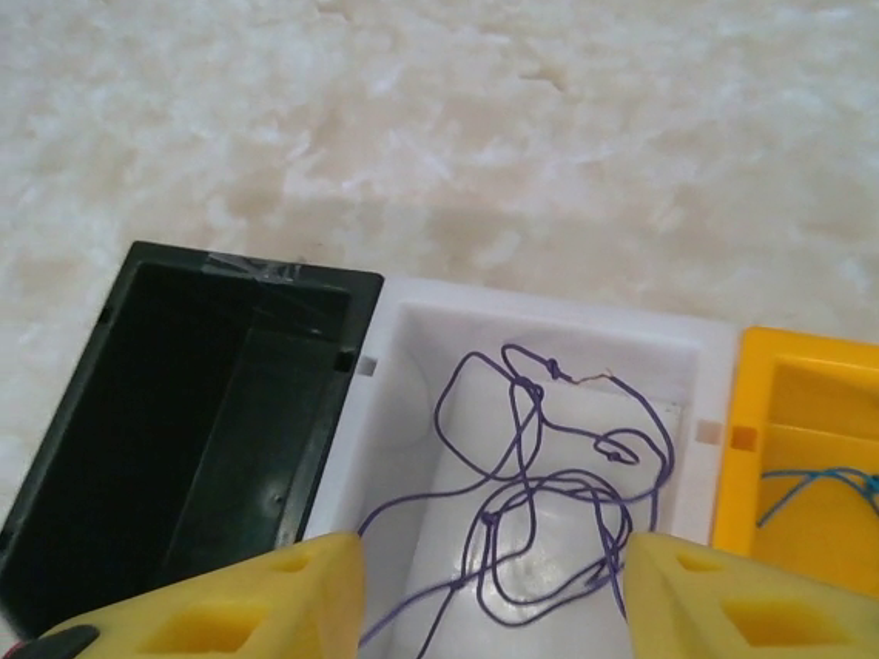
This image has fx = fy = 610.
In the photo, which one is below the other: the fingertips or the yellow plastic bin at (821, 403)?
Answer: the fingertips
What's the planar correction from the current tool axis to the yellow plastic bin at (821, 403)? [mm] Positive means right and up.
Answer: 109, -35
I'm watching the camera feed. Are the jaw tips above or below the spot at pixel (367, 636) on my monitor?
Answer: above
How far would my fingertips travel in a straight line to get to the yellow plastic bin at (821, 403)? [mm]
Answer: 152
